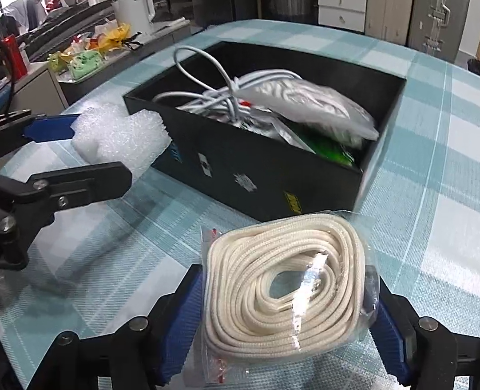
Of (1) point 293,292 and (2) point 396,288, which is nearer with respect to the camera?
(1) point 293,292

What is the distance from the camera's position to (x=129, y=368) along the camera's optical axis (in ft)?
0.190

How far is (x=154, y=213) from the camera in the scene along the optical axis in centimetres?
20.0

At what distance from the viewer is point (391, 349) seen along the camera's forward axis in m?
0.065

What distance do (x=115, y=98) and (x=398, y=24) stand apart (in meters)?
1.744

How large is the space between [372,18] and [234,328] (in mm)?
1926

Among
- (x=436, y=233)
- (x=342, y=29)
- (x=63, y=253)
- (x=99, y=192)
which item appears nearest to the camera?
(x=99, y=192)

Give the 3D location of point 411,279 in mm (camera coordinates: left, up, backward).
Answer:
(-103, -52, -137)

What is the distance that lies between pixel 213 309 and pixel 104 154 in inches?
3.78

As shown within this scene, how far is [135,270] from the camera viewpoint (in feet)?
0.557

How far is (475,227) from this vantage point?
0.148 meters

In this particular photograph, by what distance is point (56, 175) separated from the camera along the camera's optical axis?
0.338 ft

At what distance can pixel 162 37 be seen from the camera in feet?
3.075

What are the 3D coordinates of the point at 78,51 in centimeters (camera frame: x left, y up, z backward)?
(67.1, 56.3, -83.9)

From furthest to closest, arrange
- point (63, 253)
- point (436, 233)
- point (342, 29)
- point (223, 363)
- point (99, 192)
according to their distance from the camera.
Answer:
point (342, 29) → point (63, 253) → point (436, 233) → point (99, 192) → point (223, 363)

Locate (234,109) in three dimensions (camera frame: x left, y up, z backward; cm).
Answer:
(0.5, 6.3, -19.5)

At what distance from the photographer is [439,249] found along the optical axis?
5.71 inches

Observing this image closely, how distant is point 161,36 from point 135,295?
42.17 inches

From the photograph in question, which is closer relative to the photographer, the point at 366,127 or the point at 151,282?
the point at 366,127

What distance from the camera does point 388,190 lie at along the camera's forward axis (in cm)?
18.5

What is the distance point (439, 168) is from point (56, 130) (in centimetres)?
31.7

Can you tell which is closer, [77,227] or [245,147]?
[245,147]

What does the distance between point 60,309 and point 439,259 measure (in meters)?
0.268
